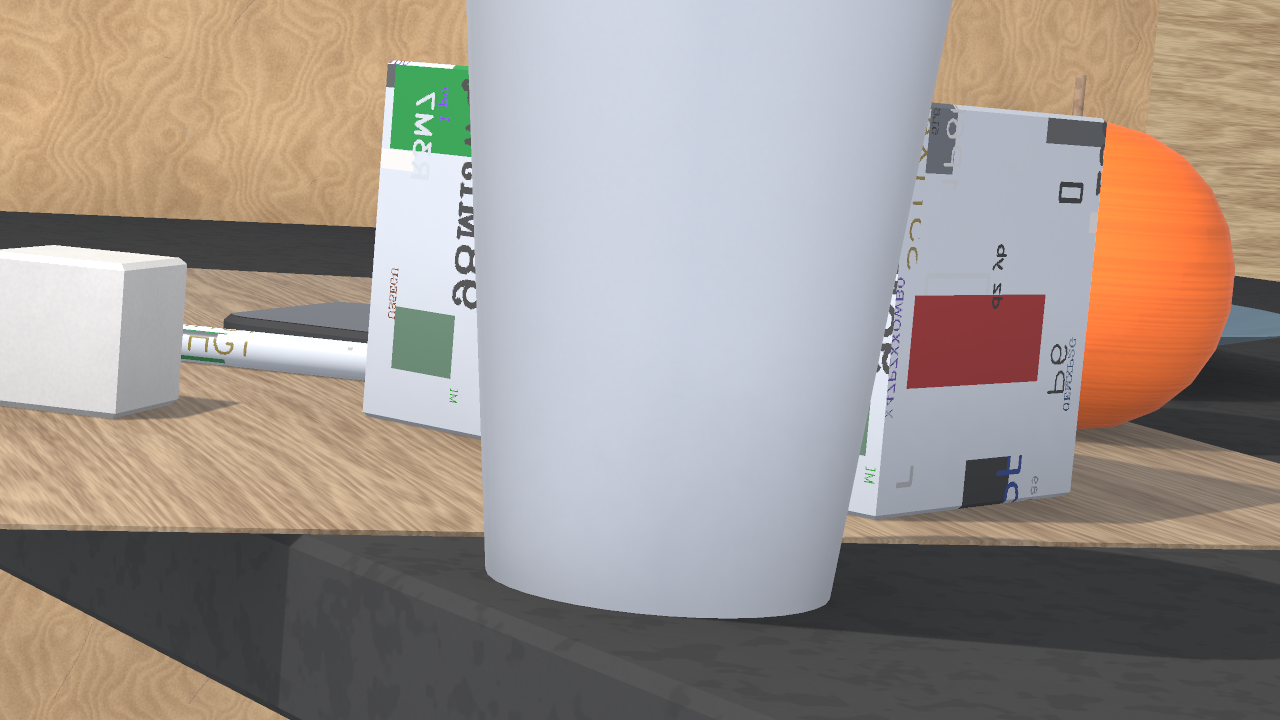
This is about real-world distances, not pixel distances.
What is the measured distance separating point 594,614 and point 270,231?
77.8cm

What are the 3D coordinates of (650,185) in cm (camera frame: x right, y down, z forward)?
(0.1, -2.3, 34.6)

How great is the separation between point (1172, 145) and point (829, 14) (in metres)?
3.500

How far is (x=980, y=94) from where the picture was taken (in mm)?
1411

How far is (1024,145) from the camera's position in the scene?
1.552 ft

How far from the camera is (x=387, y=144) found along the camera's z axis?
0.527 metres

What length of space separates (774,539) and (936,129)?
0.116 meters

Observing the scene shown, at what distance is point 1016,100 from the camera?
1.427m

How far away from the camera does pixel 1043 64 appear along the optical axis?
1.435 metres

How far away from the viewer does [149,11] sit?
1.126 meters

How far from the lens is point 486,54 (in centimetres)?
36.0

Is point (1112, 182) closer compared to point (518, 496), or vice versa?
point (518, 496)

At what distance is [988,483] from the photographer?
0.479m

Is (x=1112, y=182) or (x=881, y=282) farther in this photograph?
(x=1112, y=182)

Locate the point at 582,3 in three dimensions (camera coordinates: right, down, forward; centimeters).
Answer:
(-0.8, -4.7, 34.5)

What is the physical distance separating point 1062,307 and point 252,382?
0.186m
